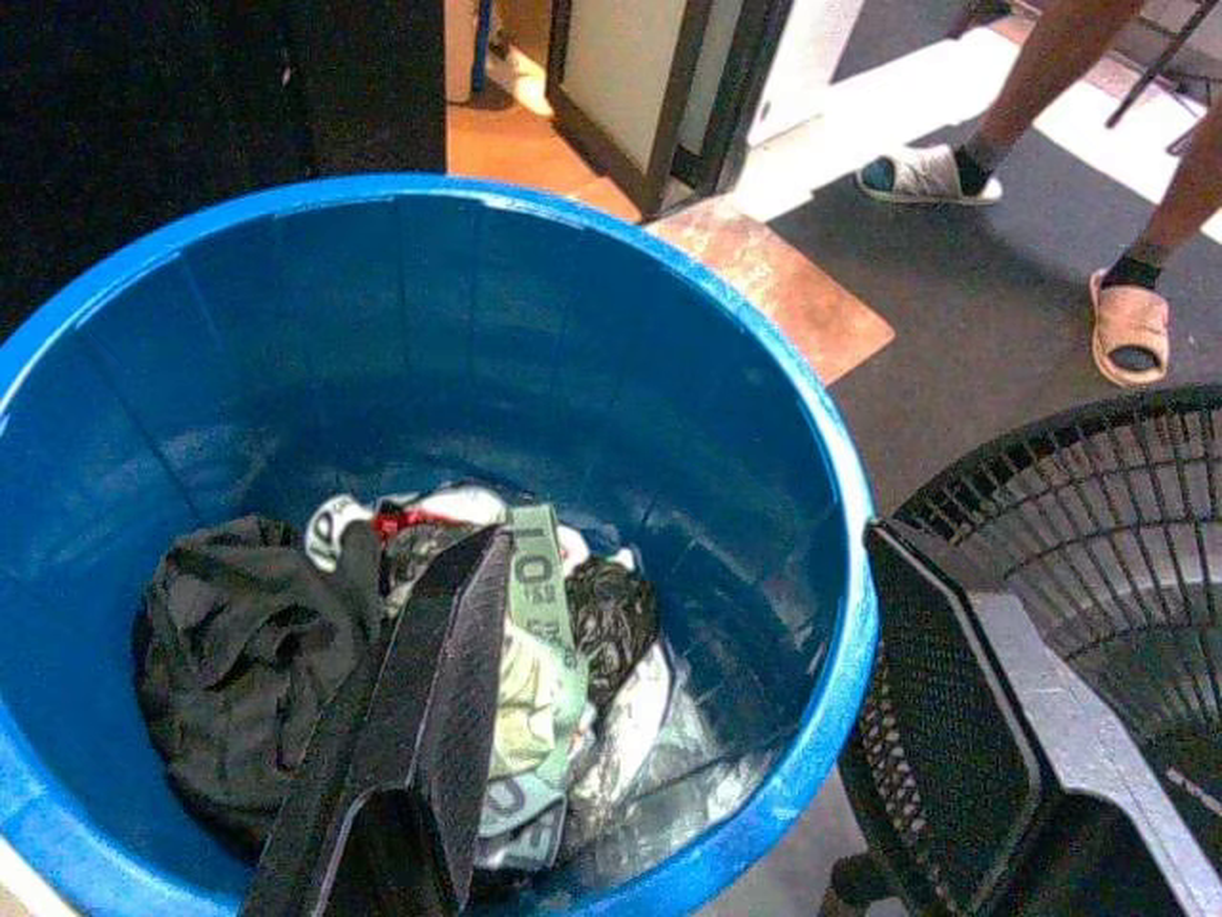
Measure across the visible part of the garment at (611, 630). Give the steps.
Real size ≈ 5.0 cm
Edges: (577, 639), (656, 619)
Size in pixels = √((656 - 577)² + (639 - 619)²) = 81 px
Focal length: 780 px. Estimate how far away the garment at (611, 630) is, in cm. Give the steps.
Depth = focal length · real size / size in pixels = 780 · 5.0 / 81 = 48.1 cm
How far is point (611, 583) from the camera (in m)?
0.47
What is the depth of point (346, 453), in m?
0.45
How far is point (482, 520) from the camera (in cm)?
48.8
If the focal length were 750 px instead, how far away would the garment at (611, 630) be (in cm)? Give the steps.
Depth = focal length · real size / size in pixels = 750 · 5.0 / 81 = 46.3 cm
